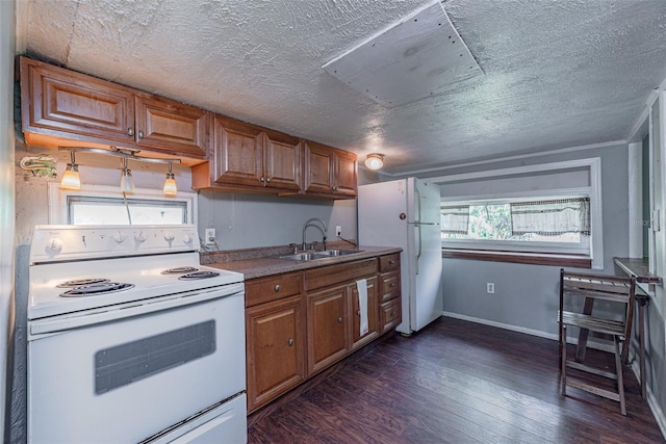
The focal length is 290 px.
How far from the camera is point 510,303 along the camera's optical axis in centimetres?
309

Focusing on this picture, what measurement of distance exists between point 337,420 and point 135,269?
1.46m

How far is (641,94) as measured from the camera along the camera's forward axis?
167cm

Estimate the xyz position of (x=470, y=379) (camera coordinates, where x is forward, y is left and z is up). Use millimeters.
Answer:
(2135, -1030, -1173)

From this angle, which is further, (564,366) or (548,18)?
(564,366)

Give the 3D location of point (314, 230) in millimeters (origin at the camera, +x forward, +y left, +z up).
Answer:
(2982, 190, -87)

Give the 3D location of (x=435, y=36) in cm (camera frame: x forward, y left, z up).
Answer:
(112, -40, 72)

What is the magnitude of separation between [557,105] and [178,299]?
244 centimetres

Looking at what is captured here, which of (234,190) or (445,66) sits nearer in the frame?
(445,66)

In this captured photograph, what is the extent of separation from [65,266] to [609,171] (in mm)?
4079

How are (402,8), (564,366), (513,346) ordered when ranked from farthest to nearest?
(513,346), (564,366), (402,8)

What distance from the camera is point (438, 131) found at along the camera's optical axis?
7.58 ft

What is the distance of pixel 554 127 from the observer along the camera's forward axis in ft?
7.34

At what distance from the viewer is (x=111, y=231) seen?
1533 millimetres

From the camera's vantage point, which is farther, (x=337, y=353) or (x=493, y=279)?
(x=493, y=279)

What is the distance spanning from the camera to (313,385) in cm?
208

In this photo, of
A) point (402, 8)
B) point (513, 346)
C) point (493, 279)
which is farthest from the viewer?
point (493, 279)

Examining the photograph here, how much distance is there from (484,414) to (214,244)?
210 centimetres

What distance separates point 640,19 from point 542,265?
7.96ft

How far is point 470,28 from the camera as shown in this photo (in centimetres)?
110

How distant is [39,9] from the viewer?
972mm

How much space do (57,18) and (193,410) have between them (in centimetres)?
165

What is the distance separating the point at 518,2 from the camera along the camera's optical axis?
0.98 metres
